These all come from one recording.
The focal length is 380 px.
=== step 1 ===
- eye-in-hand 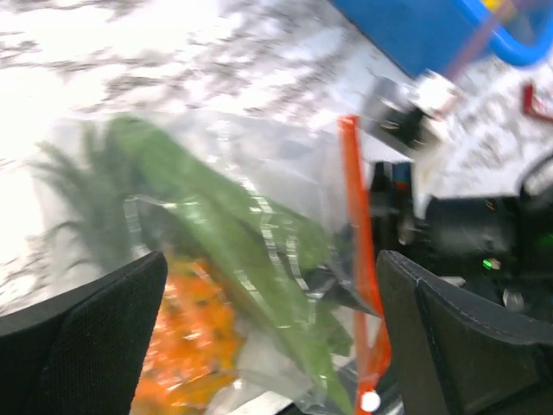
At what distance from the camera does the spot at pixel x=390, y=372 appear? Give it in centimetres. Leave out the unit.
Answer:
36.5
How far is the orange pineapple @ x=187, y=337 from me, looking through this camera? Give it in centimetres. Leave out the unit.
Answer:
22.5
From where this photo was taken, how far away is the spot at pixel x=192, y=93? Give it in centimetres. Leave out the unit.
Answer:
32.4
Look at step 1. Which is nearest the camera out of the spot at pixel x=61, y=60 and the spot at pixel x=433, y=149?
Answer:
spot at pixel x=433, y=149
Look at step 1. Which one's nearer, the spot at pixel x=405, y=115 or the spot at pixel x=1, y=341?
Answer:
spot at pixel x=1, y=341
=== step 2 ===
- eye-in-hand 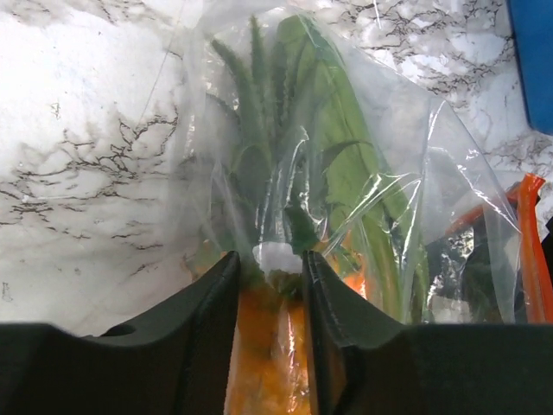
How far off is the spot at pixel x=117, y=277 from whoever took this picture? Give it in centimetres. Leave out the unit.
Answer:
19.8
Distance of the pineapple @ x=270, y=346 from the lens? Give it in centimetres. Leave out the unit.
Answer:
13.3
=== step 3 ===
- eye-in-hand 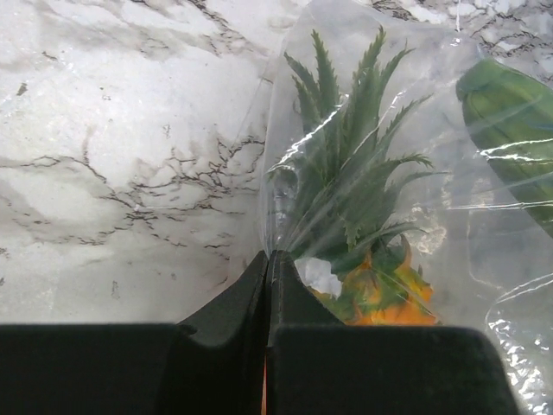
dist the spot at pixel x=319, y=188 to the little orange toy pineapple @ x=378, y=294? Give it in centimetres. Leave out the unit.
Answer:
5.7
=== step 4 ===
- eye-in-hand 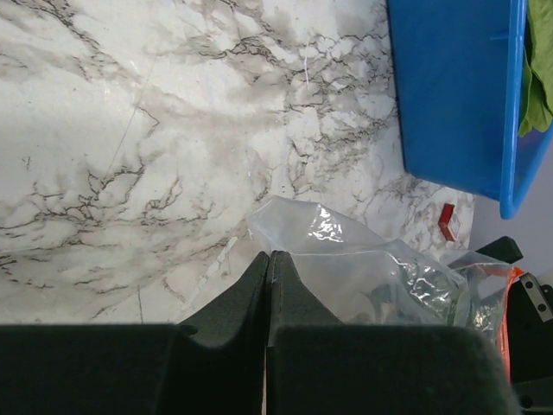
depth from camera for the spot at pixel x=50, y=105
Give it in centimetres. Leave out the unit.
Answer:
17.6
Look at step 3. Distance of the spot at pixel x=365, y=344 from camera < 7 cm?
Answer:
Yes.
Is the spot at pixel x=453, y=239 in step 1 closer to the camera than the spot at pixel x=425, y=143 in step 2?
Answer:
Yes.
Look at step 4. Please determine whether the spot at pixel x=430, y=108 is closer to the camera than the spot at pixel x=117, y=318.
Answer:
No.
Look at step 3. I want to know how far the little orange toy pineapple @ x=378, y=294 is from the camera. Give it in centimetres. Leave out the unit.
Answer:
17.1
